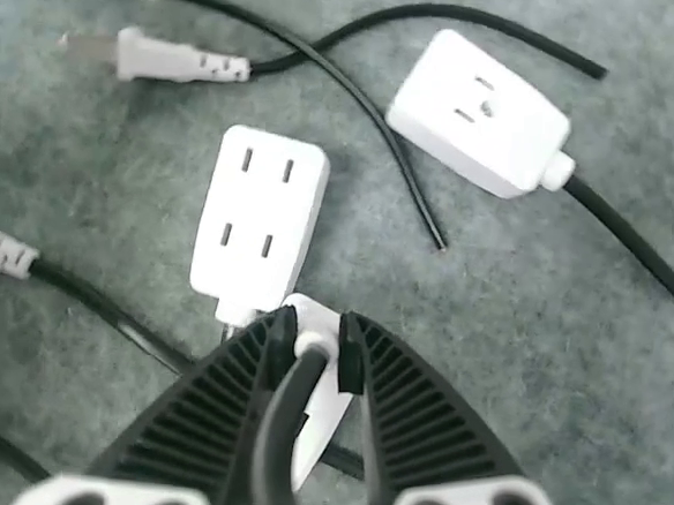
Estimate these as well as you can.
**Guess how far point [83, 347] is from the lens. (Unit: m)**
0.162 meters

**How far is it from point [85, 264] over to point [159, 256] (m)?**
0.023 meters

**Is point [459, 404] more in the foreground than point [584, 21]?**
yes

